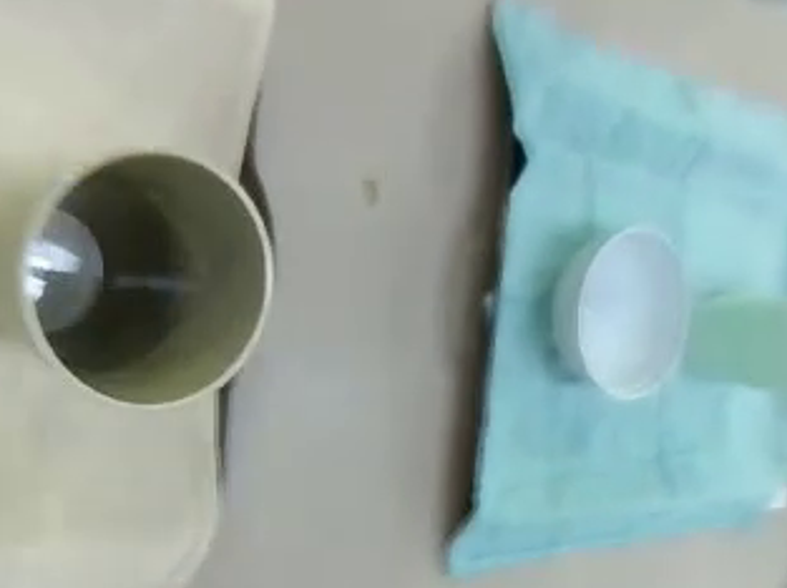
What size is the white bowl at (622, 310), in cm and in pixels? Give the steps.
Physical size: about 11.4 cm
Edge pixels: (621, 232), (621, 398)
Size in the image = 398 - 232 = 166 px
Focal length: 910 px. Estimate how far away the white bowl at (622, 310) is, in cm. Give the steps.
Distance from the camera = focal length * physical size / size in the image = 910 * 11.4 / 166 = 62.5 cm
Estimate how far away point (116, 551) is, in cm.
45.5
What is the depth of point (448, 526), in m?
0.596
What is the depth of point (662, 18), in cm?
62.9
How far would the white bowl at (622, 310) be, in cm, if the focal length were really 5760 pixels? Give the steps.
Distance from the camera = focal length * physical size / size in the image = 5760 * 11.4 / 166 = 395.6 cm
